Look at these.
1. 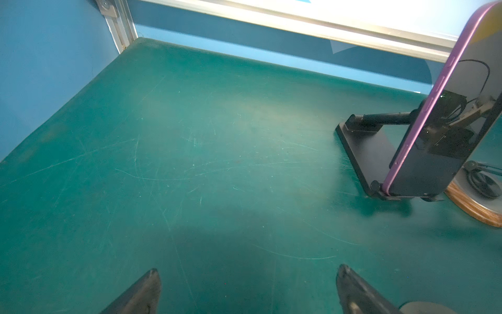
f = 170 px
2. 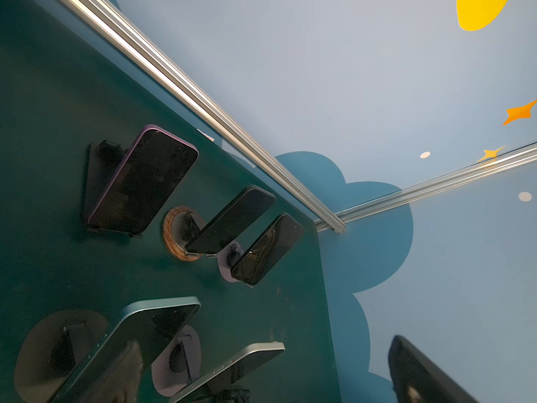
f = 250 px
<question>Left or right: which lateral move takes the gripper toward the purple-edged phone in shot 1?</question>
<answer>Right</answer>
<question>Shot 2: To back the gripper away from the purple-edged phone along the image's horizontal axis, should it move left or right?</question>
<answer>Right</answer>
